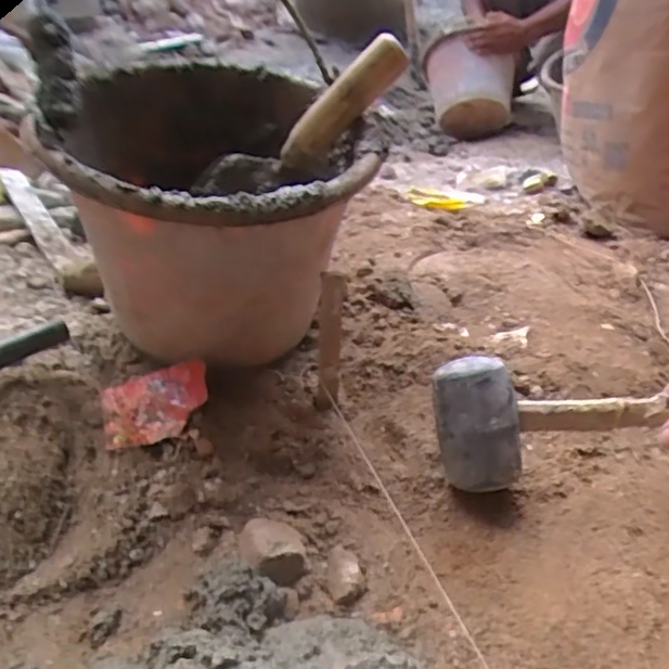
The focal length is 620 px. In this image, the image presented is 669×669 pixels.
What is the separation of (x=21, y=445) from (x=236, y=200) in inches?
9.19

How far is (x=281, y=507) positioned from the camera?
17.15 inches

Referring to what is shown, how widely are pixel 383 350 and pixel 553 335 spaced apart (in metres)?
0.17

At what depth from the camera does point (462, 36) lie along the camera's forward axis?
1.57 meters

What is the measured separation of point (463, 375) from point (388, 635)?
17.6 centimetres

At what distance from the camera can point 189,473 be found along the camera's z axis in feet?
1.49

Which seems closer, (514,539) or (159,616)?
(159,616)

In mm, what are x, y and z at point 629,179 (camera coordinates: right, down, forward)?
(420, -221, 872)

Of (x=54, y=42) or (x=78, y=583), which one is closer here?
(x=78, y=583)

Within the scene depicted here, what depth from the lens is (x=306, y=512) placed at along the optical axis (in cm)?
43.7

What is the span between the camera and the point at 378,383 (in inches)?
21.50

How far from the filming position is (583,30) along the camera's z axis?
887 mm

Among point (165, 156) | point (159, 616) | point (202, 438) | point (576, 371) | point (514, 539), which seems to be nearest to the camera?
point (159, 616)

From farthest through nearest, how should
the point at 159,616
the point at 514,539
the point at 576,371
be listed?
the point at 576,371 → the point at 514,539 → the point at 159,616

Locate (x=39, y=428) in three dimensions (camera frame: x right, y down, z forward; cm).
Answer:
(-21.8, 7.0, 45.9)

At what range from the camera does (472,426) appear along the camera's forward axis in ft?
1.40

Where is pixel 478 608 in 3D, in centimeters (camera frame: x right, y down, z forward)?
(9.2, 17.5, 38.8)

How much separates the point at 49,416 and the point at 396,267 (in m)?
0.38

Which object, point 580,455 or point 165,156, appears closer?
point 580,455

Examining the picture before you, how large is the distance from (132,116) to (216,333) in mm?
231

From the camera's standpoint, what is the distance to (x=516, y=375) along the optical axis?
55.0 centimetres

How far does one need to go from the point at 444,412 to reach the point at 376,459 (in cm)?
7.9

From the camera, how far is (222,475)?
451 millimetres
